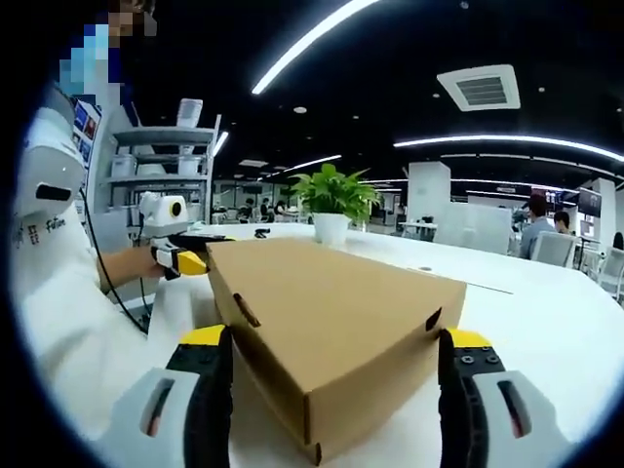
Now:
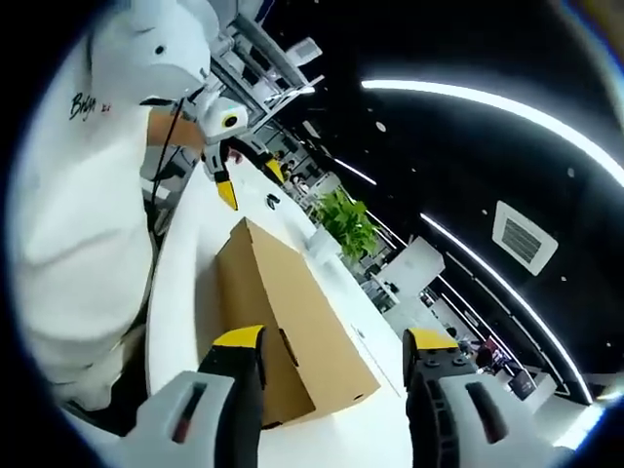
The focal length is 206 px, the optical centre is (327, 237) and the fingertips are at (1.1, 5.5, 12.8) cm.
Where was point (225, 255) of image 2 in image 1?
[214, 296]
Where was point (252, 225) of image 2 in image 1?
[212, 246]
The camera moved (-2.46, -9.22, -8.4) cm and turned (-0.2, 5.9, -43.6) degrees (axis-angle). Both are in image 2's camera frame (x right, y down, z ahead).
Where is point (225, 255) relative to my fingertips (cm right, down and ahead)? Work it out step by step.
In image 1: (214, 296)
Lens distortion: too large to triangulate
Depth by eye ~ 30.8 cm
Right of the camera ~ -16.8 cm
Down from the camera ~ 3.0 cm
Offset = (right, down, depth) - fingertips = (-16.8, 3.0, 30.8) - (1.1, 5.5, 12.8) = (-17.9, -2.5, 18.0) cm
Between the fingers? no
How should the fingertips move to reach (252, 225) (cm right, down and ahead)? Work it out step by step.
In image 1: (212, 246)
Lens distortion: too large to triangulate
Depth by eye ~ 31.5 cm
Right of the camera ~ -12.2 cm
Down from the camera ~ -1.9 cm
Offset = (right, down, depth) - fingertips = (-12.2, -1.9, 31.5) - (1.1, 5.5, 12.8) = (-13.3, -7.4, 18.7) cm
Between the fingers? no
